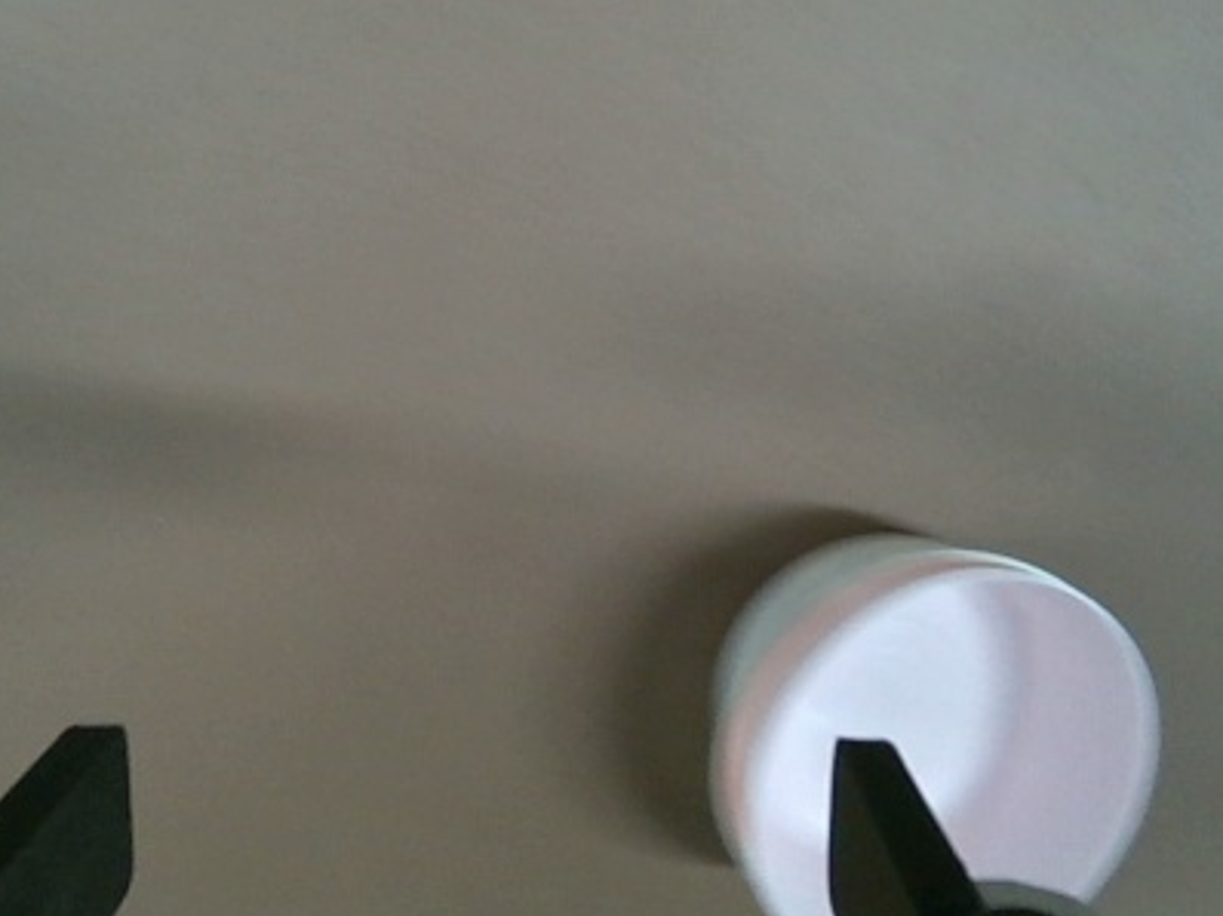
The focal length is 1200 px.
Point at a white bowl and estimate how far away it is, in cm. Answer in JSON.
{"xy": [1009, 687], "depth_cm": 34.0}
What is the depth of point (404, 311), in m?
0.324
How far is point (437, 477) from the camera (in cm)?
33.3
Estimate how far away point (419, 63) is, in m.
0.313
